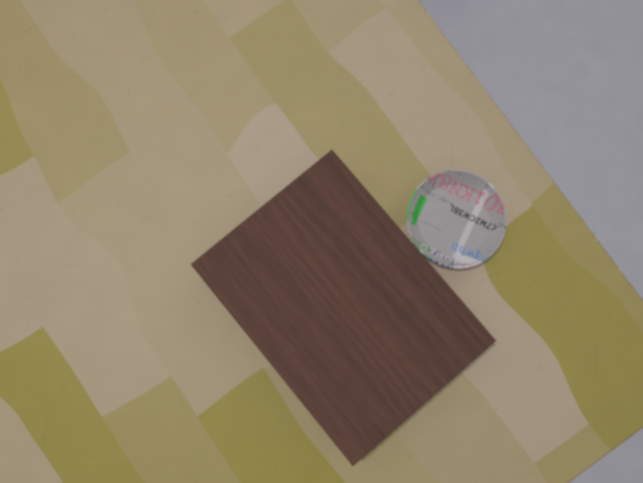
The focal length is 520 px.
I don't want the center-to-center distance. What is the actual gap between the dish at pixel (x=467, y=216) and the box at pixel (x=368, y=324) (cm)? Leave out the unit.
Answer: 0.5
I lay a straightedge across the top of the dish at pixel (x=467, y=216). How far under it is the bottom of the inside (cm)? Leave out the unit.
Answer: 0.9
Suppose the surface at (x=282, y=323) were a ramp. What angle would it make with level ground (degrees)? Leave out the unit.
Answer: 0
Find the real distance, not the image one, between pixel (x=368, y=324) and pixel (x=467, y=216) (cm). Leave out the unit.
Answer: 11.3
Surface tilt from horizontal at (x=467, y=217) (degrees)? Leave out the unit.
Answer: 0
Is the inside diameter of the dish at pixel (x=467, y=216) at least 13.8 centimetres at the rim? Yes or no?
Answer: No
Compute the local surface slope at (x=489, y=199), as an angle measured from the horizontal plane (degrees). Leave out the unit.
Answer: 45
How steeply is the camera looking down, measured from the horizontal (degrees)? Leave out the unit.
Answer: 83
